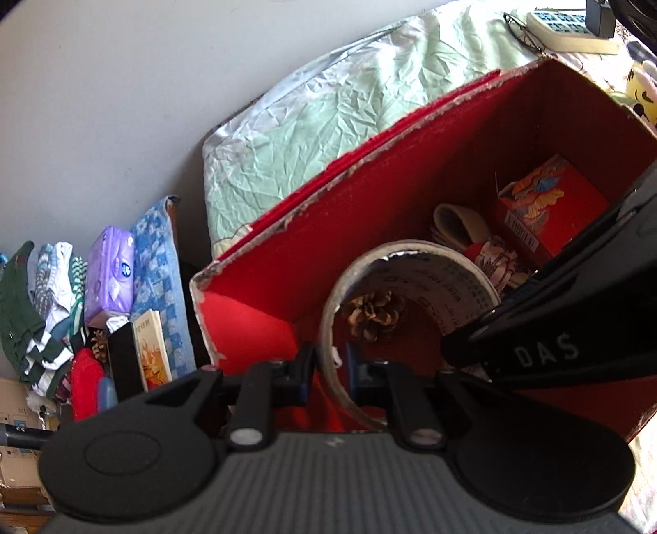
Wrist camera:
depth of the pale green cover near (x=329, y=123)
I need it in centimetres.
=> 35.8cm
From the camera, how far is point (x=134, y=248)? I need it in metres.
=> 0.457m
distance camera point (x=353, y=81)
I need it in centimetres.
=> 37.3cm
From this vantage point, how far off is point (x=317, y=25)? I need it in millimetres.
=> 374mm
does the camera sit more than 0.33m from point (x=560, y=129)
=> no
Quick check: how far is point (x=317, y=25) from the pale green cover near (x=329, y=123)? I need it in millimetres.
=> 212mm
